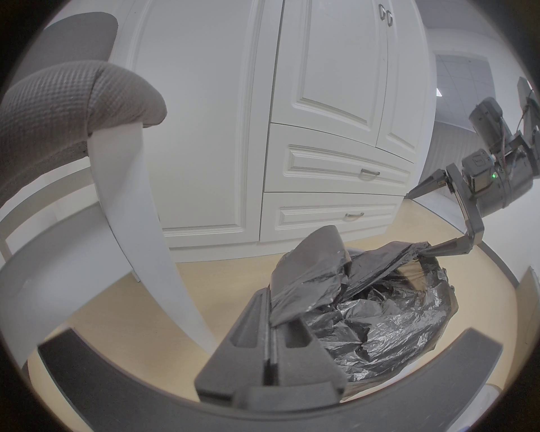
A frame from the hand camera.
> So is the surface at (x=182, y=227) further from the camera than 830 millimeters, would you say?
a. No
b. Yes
a. No
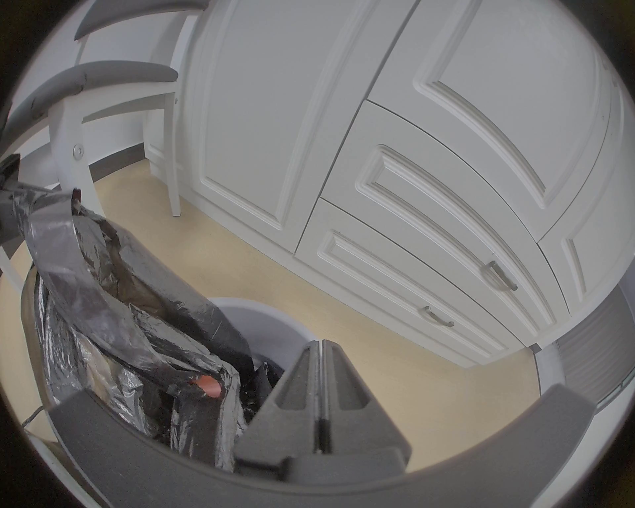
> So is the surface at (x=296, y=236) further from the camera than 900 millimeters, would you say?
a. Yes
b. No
b. No
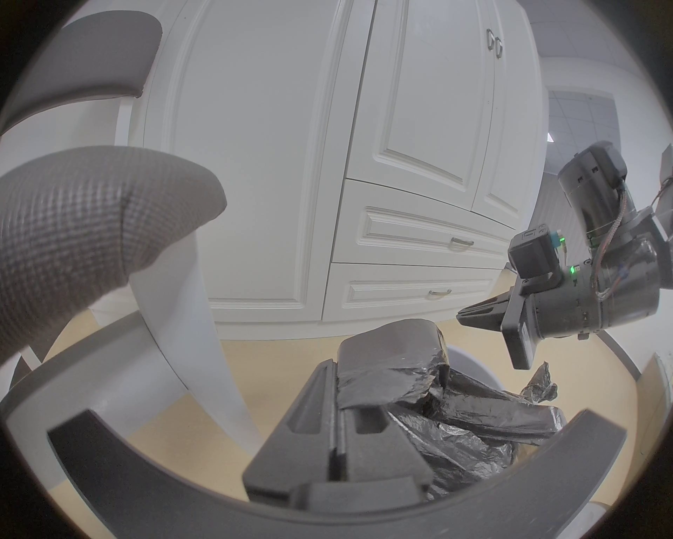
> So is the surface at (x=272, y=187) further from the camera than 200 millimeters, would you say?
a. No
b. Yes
b. Yes
